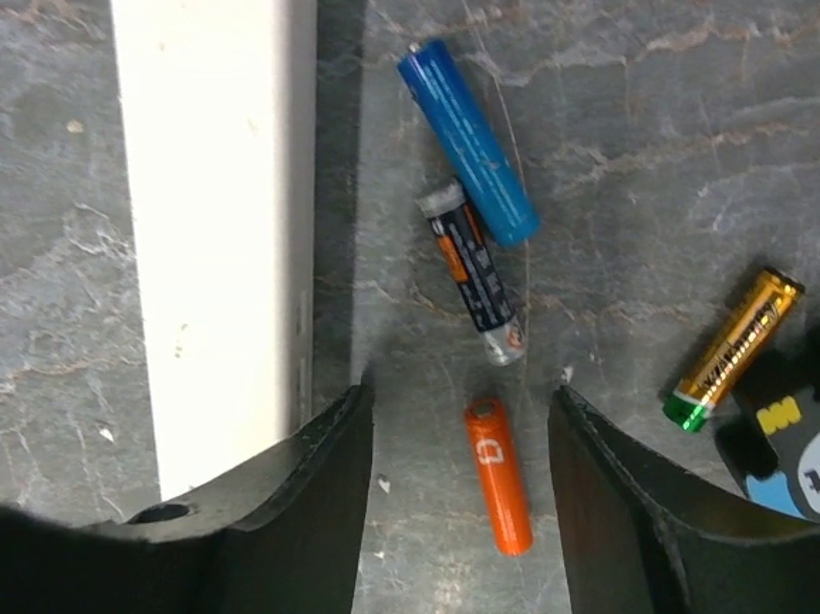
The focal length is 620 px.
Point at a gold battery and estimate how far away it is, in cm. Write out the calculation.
Position in the image: (773, 293)
Edge pixels: (675, 423), (787, 276)
Span in pixels = √((787 - 675)² + (423 - 276)²) = 185 px
Physical span ≈ 4.2 cm
Depth = focal length × physical span / span in pixels = 620 × 4.2 / 185 = 14.1 cm
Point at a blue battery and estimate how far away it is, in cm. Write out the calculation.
Position in the image: (434, 83)
Edge pixels: (414, 44), (521, 240)
Span in pixels = √((521 - 414)² + (240 - 44)²) = 223 px
Physical span ≈ 4.3 cm
Depth = focal length × physical span / span in pixels = 620 × 4.3 / 223 = 12.0 cm
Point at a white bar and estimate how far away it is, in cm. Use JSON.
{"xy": [212, 40], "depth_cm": 9.8}
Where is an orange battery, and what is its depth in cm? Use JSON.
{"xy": [489, 432], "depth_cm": 15.0}
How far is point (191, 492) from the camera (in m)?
0.085
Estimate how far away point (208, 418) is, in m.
0.125
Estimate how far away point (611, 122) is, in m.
0.129
